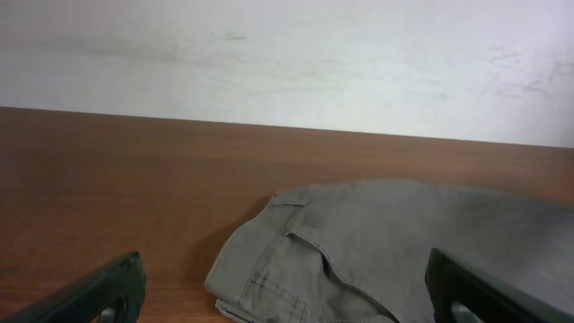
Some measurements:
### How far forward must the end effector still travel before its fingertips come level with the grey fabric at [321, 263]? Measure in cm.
~15.9 cm

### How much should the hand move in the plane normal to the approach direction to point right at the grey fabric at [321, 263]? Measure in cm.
Right 3.6 cm and down 16.0 cm

